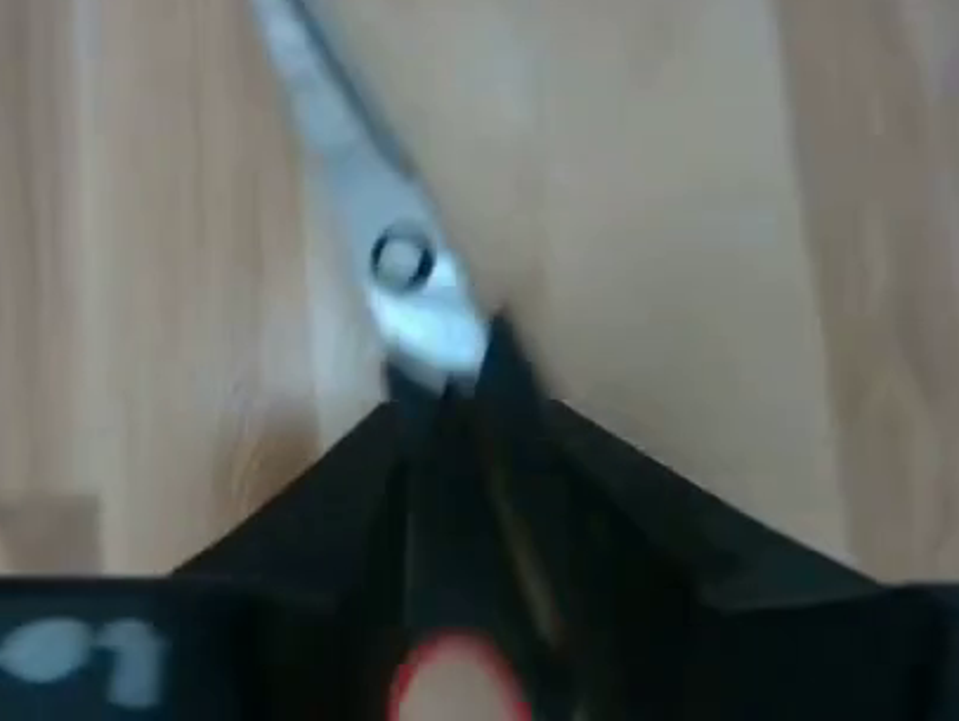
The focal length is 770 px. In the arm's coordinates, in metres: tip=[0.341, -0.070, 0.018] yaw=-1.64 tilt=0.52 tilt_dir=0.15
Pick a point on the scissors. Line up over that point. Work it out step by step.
Scissors: at (485, 530)
Spot straight below the gripper: (477, 435)
Offset right in the image ≈ 0.001 m
Offset up in the image ≈ -0.015 m
Image right, in the arm's axes = (cos(yaw), sin(yaw)) = (cos(-1.64), sin(-1.64)) = (-0.069, -0.998)
Image up, in the arm's axes = (-sin(yaw), cos(yaw)) = (0.998, -0.069)
Move = offset right * image right + offset up * image up = 0.001 * (-0.069, -0.998) + (-0.015) * (0.998, -0.069) = (-0.015, 0.000) m
Goal = tip + move = (0.341, -0.070) + (-0.015, 0.000) = (0.326, -0.070) m
Distance to move = sqrt((-0.015)^2 + 0.000^2) = 0.015 m
Already lined up (within 0.02 m)? 0.015 < 0.02, so yes
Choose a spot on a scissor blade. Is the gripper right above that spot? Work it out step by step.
Scissor blade: at (433, 329)
Spot straight below the gripper: (477, 435)
Offset right in the image ≈ -0.007 m
Offset up in the image ≈ 0.017 m
Image right, in the arm's axes = (cos(yaw), sin(yaw)) = (cos(-1.64), sin(-1.64)) = (-0.069, -0.998)
Image up, in the arm's axes = (-sin(yaw), cos(yaw)) = (0.998, -0.069)
Move = offset right * image right + offset up * image up = -0.007 * (-0.069, -0.998) + 0.017 * (0.998, -0.069) = (0.017, 0.006) m
Goal = tip + move = (0.341, -0.070) + (0.017, 0.006) = (0.358, -0.064) m
Distance to move = sqrt(0.017^2 + 0.006^2) = 0.018 m
Lined up (within 0.02 m)? 0.018 < 0.02, so yes
